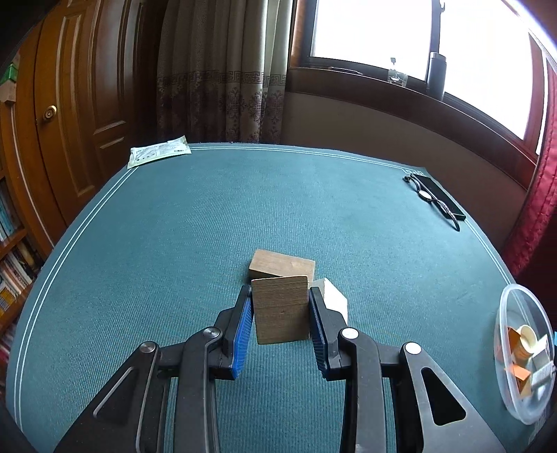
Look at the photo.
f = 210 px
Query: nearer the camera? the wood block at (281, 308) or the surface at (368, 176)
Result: The wood block at (281, 308)
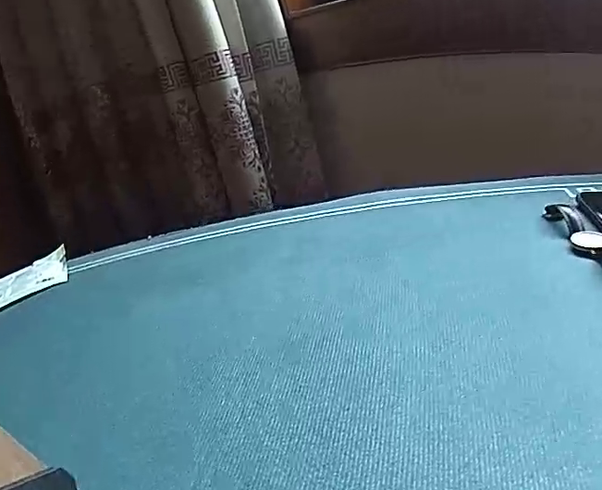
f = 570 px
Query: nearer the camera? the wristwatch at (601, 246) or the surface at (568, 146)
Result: The wristwatch at (601, 246)
